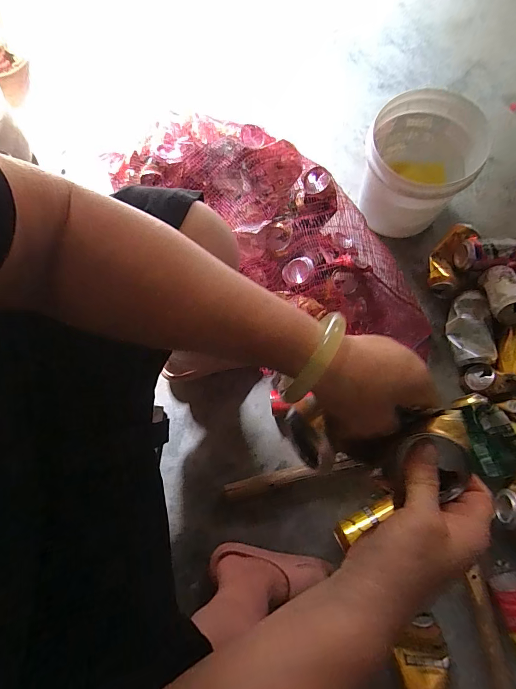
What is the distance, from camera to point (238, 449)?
743mm

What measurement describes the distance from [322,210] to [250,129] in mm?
237

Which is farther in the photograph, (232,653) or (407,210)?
(407,210)

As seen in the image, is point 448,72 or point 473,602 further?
point 448,72

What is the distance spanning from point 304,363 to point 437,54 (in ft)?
4.161

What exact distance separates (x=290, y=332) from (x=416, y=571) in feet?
0.531

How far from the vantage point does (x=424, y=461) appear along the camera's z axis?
246 mm

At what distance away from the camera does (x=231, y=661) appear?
8.45 inches

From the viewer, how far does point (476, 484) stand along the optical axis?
0.847ft

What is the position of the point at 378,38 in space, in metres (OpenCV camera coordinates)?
(0.362, -0.920, 1.045)

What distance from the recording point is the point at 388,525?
0.227m

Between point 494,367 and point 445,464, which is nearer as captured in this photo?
point 445,464

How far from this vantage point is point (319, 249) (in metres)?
0.733

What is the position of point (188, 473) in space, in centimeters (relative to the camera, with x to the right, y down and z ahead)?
(-14.6, 27.2, 73.4)

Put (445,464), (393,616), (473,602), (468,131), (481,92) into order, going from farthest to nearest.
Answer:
(481,92)
(468,131)
(473,602)
(445,464)
(393,616)

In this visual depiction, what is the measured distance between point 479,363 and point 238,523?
589 mm

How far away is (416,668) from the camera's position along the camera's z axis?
0.597 meters

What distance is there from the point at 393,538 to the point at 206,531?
58.2cm

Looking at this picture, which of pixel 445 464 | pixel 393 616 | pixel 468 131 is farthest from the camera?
pixel 468 131

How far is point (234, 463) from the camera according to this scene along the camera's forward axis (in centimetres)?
73.5

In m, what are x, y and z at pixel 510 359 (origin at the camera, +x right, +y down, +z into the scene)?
(0.528, 0.032, 0.727)

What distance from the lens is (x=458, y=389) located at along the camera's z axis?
0.735 m

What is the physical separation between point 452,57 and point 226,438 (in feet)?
4.087
